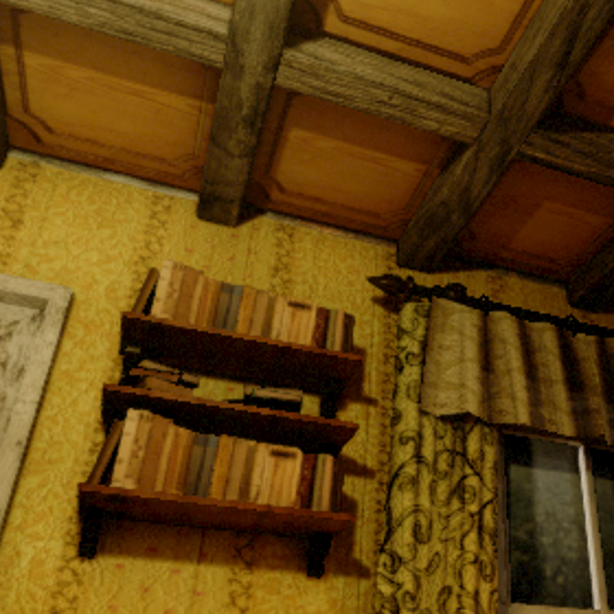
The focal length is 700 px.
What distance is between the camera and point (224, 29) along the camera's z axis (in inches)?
83.8

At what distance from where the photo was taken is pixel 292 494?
2152 millimetres

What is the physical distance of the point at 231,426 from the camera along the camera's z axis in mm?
2329

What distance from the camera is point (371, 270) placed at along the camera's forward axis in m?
2.95

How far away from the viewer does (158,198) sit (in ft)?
9.43

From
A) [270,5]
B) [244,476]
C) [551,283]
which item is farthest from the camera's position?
[551,283]

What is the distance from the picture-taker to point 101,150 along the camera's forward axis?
2.79 metres

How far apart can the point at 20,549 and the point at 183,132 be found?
1.47 meters

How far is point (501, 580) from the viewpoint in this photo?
2.39 meters

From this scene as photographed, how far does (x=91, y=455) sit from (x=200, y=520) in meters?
0.41

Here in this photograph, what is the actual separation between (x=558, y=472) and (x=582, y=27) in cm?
170

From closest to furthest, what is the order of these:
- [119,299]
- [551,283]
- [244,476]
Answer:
[244,476] → [119,299] → [551,283]

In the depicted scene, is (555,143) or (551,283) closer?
(555,143)

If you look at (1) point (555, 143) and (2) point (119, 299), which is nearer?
(1) point (555, 143)

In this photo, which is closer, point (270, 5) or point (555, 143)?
point (270, 5)

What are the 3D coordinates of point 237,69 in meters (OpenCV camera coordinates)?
(-0.19, -0.71, 2.22)

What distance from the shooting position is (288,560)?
228 centimetres

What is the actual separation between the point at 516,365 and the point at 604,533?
2.61ft

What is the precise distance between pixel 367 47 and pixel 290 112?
391 millimetres

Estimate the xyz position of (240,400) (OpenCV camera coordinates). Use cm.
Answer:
(-20, 30, 230)

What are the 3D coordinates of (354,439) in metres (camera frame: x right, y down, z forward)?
(0.18, 0.49, 2.54)

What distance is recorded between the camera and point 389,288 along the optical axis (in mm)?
2697

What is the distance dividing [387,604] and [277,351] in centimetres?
88
